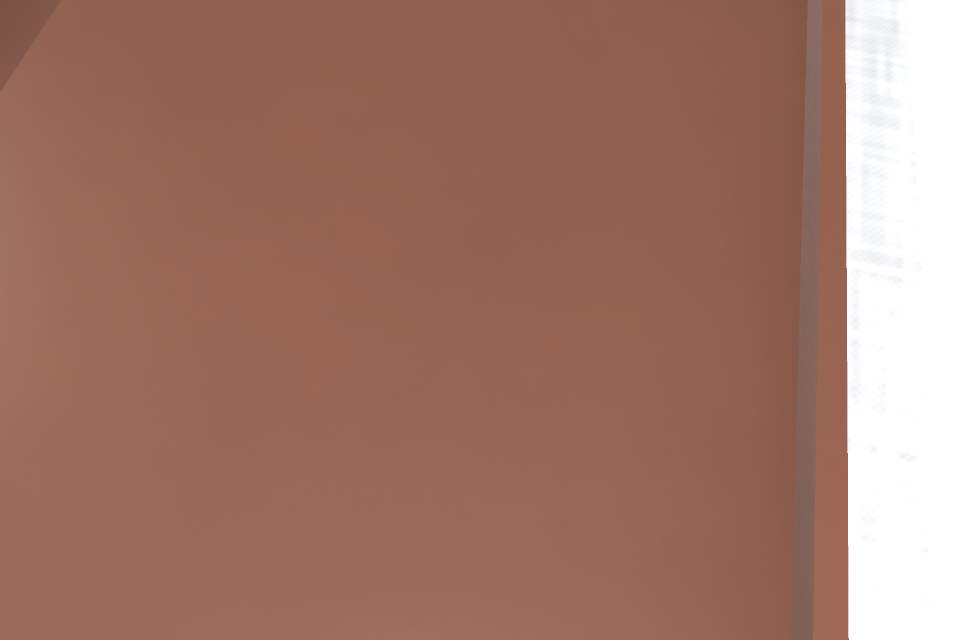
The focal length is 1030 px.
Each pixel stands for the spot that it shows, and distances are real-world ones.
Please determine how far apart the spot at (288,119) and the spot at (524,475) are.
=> 12.2 cm.
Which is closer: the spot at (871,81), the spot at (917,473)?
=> The spot at (917,473).
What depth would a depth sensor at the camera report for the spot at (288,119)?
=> 28.2 cm.
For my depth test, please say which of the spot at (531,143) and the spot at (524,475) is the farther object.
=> The spot at (531,143).
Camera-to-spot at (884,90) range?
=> 30.5 cm.
